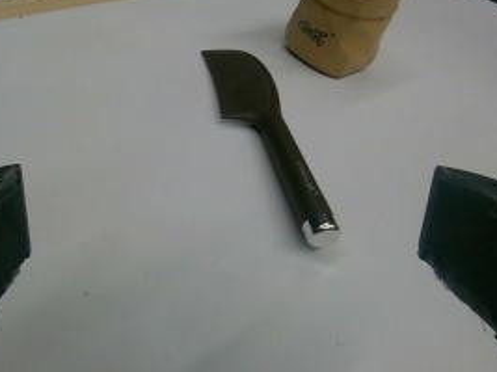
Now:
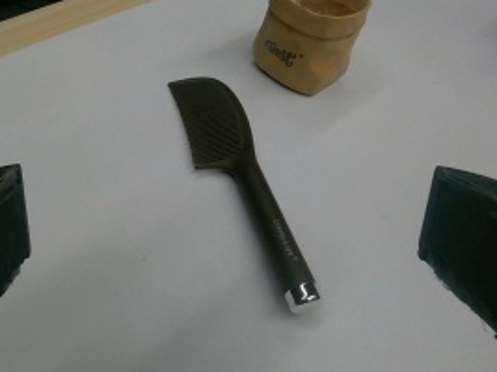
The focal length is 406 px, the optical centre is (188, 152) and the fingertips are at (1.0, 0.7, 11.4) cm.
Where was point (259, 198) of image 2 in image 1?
[282, 144]
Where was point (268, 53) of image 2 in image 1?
[301, 33]
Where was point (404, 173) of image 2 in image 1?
[422, 153]
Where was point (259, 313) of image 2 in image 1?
[275, 244]
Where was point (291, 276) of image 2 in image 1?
[310, 207]
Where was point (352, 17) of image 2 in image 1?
out of view
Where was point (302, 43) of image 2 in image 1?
[335, 22]
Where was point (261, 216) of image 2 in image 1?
[284, 160]
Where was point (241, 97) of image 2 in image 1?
[269, 68]
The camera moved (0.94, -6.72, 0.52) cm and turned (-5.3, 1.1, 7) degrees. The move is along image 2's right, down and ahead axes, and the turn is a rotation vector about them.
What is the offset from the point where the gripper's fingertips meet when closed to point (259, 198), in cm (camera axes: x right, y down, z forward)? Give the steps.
In image 1: (282, 144)
Lens distortion: small
Corrected for the turn = (282, 144) rotated by (5.3, -1.1, -7) degrees = (271, 95)
Disparity in y = 95 - 198 = -103 px
Pixels from centre = 95 - 152 = -57 px
Depth = (focal length * move down - pixels from centre * move ahead) / disparity = (406 * (-6.72) - (-57) * 0.52) / (-103) = (-2728.32 - (-29.64)) / (-103) = -2698.68 / (-103) = 26.2 cm
Right of the camera = (x - centre x) * depth / focal length = (259 - 188) * 26.2 / 406 = 4.6 cm
Down from the camera = (y - centre y) * depth / focal length = (198 - 152) * 26.2 / 406 = 3.0 cm
From the fingertips = (right, down, depth) - fingertips = (4.6, 3.0, 26.2) - (1.0, 0.7, 11.4) = (3.6, 2.3, 14.8) cm
Would closing now pinch that exact spot? no
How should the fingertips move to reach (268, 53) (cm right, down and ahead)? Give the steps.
In image 1: (301, 33)
Lens distortion: small
Corrected for the turn = (301, 33) rotated by (5.3, -1.1, -7) degrees = (278, -21)
Disparity in y = -21 - 53 = -74 px
Pixels from centre = -21 - 152 = -173 px
Depth = (focal length * move down - pixels from centre * move ahead) / disparity = (406 * (-6.72) - (-173) * 0.52) / (-74) = (-2728.32 - (-89.96)) / (-74) = -2638.36 / (-74) = 35.7 cm
Right of the camera = (x - centre x) * depth / focal length = (268 - 188) * 35.7 / 406 = 7.0 cm
Down from the camera = (y - centre y) * depth / focal length = (53 - 152) * 35.7 / 406 = -8.7 cm
From the fingertips = (right, down, depth) - fingertips = (7.0, -8.7, 35.7) - (1.0, 0.7, 11.4) = (6.0, -9.4, 24.3) cm
Would closing now pinch that exact spot? no
